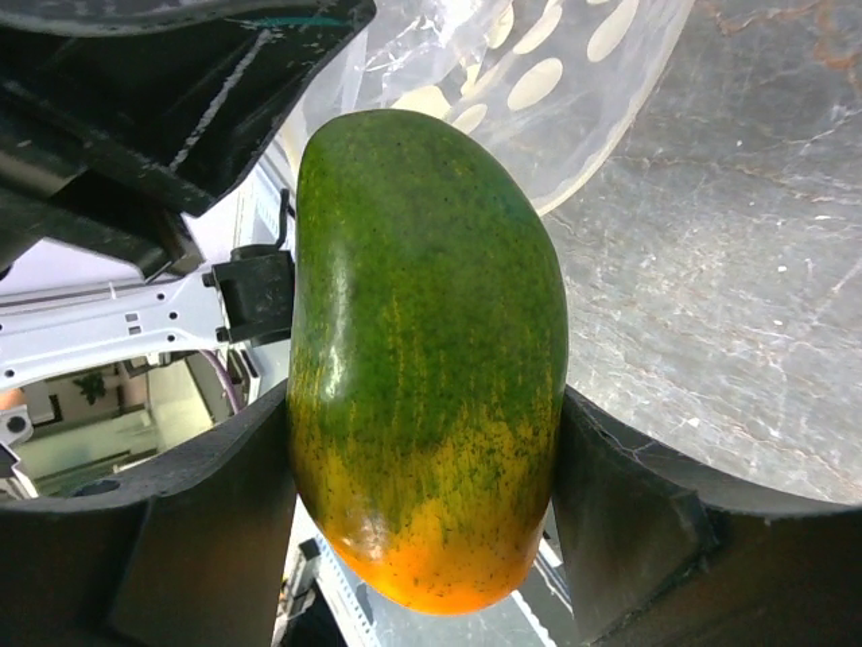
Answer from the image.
Quick check: width of the fruit?
A: 1.3 inches B: 2.3 inches C: 4.2 inches
B
Can you estimate how long the fruit is?
A: 6.5 inches B: 4.2 inches
B
Which of these two is further from the camera: the fruit, the worktop?
A: the worktop B: the fruit
A
